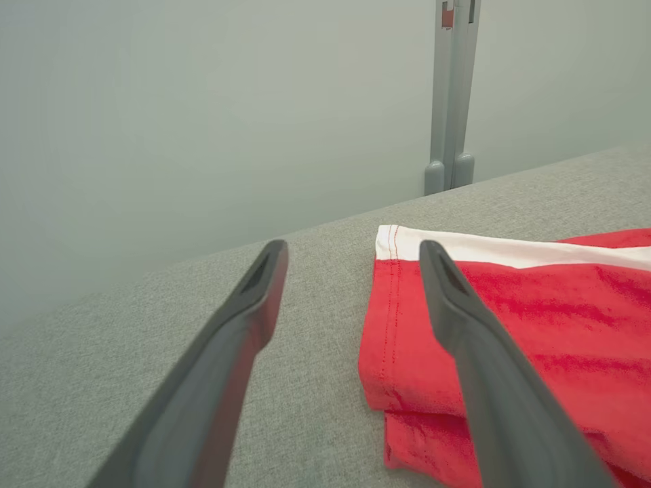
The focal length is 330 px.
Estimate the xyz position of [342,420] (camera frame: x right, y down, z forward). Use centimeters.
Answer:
(1.0, 10.0, 18.9)

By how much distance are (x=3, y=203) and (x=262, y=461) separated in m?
0.597

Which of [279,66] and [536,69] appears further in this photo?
[536,69]

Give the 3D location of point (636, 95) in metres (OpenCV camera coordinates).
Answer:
(0.631, -0.302, 0.613)

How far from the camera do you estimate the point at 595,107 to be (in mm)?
613

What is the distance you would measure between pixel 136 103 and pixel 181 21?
12.9 centimetres

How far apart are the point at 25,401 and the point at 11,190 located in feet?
1.351

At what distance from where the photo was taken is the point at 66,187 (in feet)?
1.690

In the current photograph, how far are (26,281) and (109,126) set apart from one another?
1.164ft

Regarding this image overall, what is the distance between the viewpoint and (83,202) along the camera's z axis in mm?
535

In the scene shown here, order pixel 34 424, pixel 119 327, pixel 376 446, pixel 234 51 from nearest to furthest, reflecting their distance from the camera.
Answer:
pixel 376 446
pixel 34 424
pixel 119 327
pixel 234 51

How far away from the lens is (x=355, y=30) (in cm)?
46.0

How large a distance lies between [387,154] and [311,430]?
498mm

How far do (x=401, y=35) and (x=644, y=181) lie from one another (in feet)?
1.195

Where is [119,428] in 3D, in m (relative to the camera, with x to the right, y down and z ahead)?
(-0.130, 0.116, 0.212)

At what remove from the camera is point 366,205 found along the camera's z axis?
646 mm

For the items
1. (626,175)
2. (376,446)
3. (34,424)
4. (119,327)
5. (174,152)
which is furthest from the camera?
(174,152)

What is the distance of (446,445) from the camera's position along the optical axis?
0.164m

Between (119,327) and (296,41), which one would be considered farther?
(296,41)

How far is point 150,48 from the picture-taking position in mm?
427

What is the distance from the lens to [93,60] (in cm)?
42.1

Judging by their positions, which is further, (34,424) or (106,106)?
(106,106)

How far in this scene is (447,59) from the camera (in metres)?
0.509
